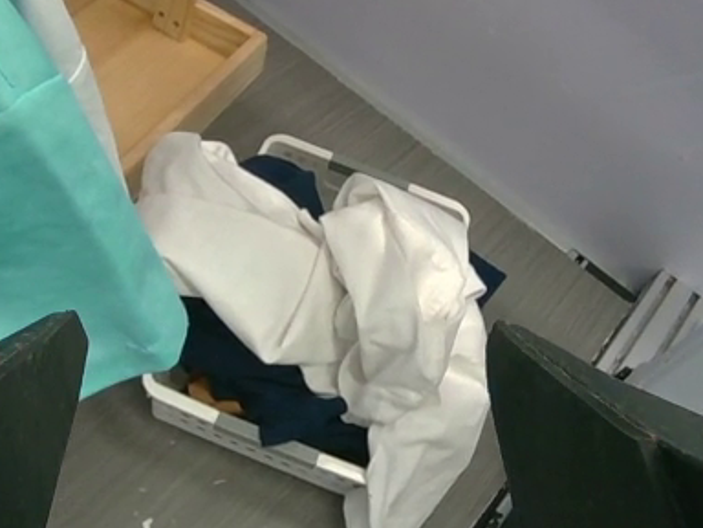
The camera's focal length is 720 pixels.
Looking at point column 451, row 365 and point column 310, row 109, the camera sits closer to point column 451, row 365.
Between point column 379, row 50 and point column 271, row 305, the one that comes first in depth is point column 271, row 305.
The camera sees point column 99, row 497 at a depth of 54.6cm.
